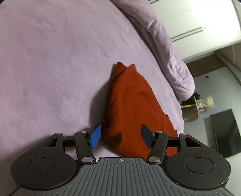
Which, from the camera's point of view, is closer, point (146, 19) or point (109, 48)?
point (109, 48)

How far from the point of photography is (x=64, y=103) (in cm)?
13.7

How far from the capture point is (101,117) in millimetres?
185

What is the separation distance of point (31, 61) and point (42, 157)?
121 mm

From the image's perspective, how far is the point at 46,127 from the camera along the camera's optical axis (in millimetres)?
104

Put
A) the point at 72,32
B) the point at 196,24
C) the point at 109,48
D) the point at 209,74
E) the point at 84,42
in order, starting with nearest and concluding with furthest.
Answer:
the point at 72,32 < the point at 84,42 < the point at 109,48 < the point at 196,24 < the point at 209,74

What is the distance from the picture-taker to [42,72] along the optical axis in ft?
0.388

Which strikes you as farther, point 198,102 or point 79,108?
point 198,102

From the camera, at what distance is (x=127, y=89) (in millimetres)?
253

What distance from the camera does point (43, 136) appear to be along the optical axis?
9.8cm

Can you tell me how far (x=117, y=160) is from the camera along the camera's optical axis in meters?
0.061

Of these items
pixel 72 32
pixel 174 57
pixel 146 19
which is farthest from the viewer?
pixel 174 57

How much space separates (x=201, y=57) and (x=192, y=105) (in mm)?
2338

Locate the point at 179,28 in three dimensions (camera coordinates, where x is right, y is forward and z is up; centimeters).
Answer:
(101.1, 150.7, 124.1)

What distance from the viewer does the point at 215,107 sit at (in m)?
1.837

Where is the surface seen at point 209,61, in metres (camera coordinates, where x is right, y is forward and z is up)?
(2.909, 2.740, 1.271)

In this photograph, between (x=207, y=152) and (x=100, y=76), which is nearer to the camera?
(x=207, y=152)

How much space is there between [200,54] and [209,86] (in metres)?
1.061

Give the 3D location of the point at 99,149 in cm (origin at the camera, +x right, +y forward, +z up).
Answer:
(-3.2, 15.8, -7.4)

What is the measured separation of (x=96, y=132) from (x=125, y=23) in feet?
1.816

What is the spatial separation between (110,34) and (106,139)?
291mm

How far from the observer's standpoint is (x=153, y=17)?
1.745 feet
